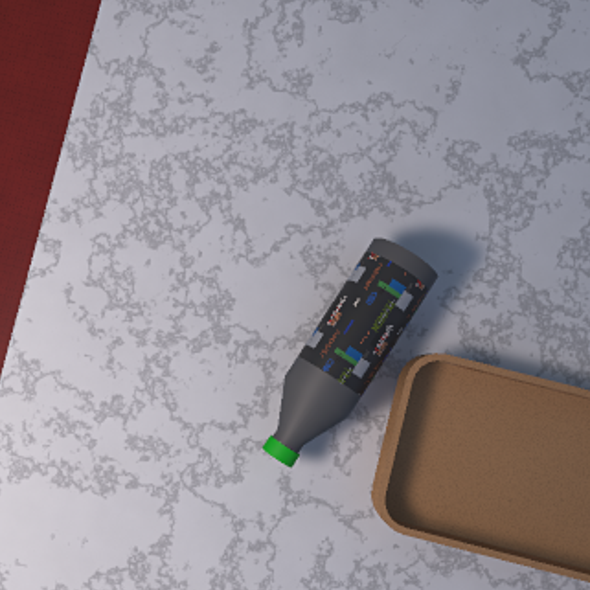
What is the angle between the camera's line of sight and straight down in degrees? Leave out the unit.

6

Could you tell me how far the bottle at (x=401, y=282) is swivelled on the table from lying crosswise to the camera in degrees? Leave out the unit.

57

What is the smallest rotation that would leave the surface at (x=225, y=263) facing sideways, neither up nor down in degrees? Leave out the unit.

90

